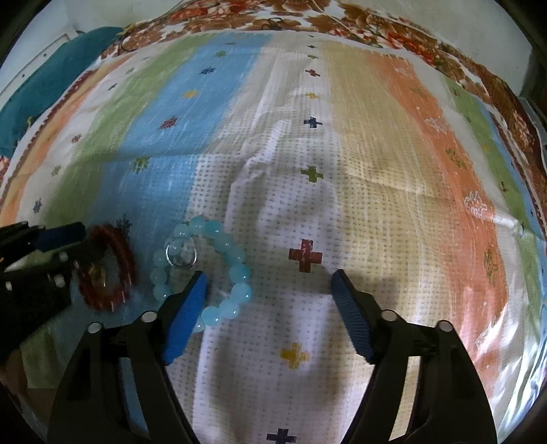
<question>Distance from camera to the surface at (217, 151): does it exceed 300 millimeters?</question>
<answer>no</answer>
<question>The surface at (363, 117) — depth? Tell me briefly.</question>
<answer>Somewhere near 177 millimeters.</answer>
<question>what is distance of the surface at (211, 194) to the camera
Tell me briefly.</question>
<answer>137 millimeters.</answer>
